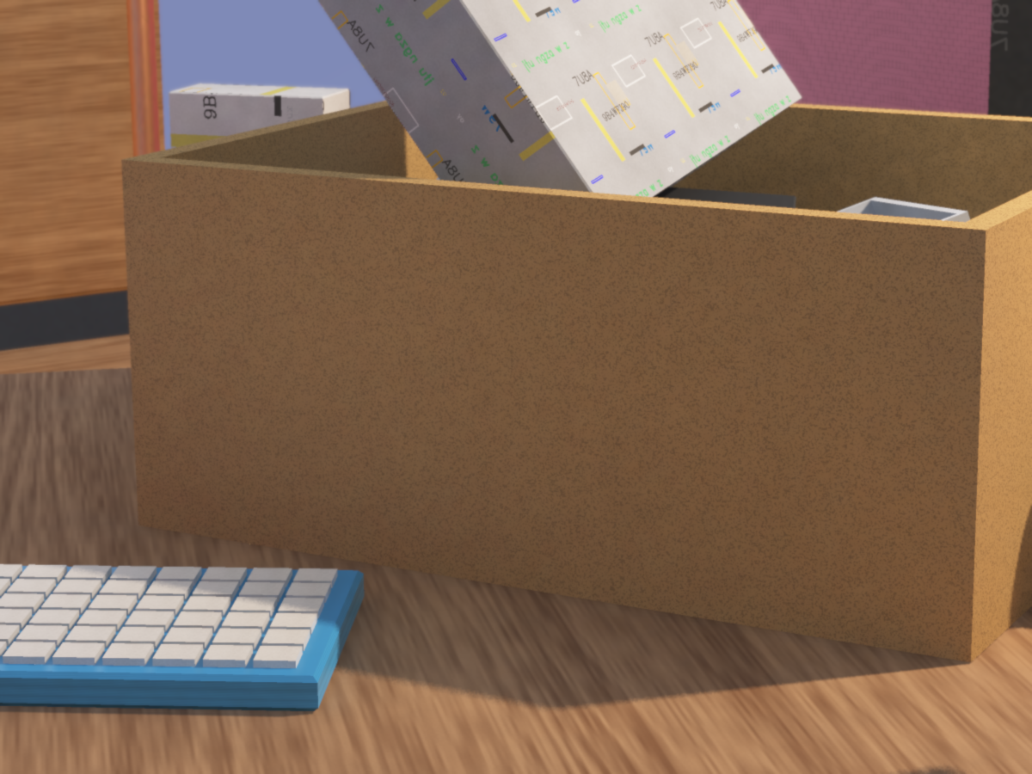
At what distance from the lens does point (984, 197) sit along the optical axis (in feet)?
4.088

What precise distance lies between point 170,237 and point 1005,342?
1.234ft

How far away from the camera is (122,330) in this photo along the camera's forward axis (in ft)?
15.397

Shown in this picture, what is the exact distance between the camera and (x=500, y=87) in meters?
1.070

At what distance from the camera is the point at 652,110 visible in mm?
1132

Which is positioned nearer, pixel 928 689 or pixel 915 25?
pixel 928 689

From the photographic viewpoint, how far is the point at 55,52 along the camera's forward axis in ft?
7.982

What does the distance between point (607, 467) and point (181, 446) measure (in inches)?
8.52

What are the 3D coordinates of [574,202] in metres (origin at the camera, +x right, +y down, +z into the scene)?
(0.023, -0.074, 1.029)

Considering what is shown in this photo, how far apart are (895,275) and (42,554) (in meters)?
0.410

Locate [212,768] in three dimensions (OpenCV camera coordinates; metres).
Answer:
(-0.106, 0.134, 0.892)

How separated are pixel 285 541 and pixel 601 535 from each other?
0.160 metres

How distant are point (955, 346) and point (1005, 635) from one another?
132 millimetres

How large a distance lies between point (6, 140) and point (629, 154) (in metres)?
1.433

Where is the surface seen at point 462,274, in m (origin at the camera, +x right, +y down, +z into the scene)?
(-0.022, -0.047, 1.062)

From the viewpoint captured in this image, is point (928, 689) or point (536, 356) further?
point (536, 356)

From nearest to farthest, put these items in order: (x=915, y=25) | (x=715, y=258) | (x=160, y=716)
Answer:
(x=160, y=716), (x=715, y=258), (x=915, y=25)

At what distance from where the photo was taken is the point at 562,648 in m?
1.009

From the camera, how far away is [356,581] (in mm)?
1052

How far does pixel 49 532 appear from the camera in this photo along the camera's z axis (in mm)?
1168

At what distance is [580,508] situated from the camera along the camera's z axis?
1.058 m

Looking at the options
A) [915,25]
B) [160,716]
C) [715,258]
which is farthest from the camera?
[915,25]

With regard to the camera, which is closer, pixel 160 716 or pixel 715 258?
pixel 160 716
